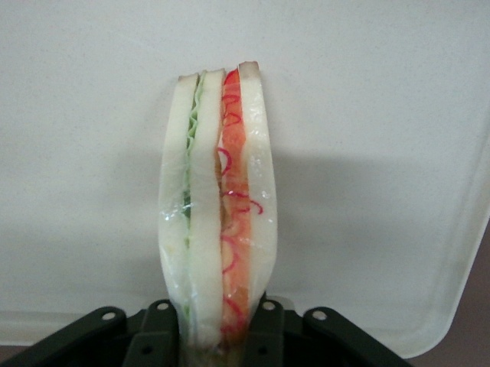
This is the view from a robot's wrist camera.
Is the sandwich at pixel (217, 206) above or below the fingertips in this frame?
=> above
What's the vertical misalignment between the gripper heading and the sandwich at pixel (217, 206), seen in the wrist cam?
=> 0.051 metres up
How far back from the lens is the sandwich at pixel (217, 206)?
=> 0.120 metres
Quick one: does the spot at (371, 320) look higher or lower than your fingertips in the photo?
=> lower
